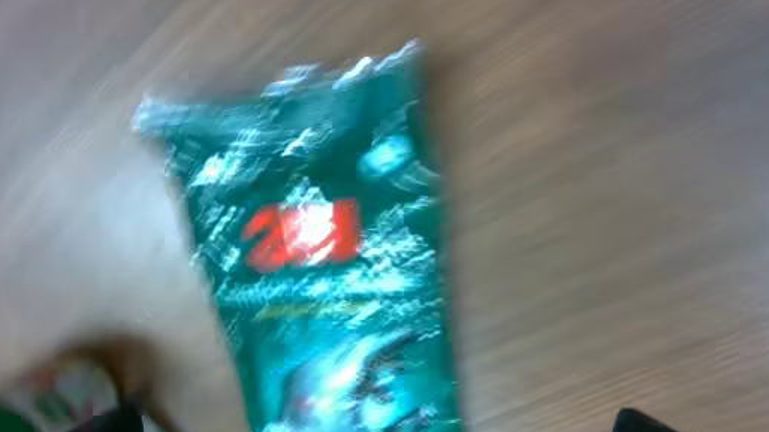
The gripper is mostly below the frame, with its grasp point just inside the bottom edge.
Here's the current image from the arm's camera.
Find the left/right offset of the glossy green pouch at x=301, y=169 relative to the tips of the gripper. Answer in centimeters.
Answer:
3.7 centimeters left
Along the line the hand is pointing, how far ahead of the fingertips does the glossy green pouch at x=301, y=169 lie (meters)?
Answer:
0.162 meters
